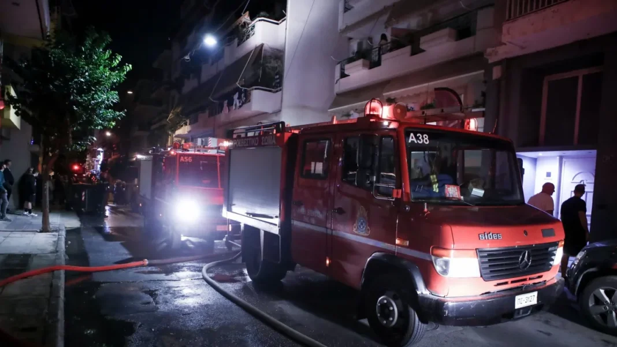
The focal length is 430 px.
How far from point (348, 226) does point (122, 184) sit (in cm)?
1866

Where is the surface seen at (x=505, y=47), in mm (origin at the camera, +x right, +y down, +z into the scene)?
(4375, -2793, 9547)

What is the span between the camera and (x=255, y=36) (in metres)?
18.9

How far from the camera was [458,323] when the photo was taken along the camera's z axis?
13.3ft

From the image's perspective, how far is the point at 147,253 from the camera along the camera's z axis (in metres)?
9.59

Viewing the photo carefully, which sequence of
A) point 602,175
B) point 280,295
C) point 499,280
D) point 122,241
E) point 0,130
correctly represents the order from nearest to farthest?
point 499,280, point 280,295, point 602,175, point 122,241, point 0,130

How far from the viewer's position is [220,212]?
9.50 m

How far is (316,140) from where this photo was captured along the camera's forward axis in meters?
5.80

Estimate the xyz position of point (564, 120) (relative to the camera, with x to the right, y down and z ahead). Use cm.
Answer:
(575, -120, 969)

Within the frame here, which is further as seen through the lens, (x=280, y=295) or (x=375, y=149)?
(x=280, y=295)

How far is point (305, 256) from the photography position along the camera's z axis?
5926mm

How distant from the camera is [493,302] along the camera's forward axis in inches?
162

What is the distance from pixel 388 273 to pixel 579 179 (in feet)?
22.5

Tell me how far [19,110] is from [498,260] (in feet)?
37.5

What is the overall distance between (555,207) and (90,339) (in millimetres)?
9342

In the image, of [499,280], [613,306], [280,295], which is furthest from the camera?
[280,295]

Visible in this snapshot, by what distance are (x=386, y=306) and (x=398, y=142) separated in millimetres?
1782

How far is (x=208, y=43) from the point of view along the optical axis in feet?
77.0

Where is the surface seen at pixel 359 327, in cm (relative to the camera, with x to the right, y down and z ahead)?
(63, 192, 536)

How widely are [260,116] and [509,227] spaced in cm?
1665

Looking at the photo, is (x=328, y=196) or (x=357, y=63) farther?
(x=357, y=63)

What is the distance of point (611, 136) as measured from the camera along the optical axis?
8.06m
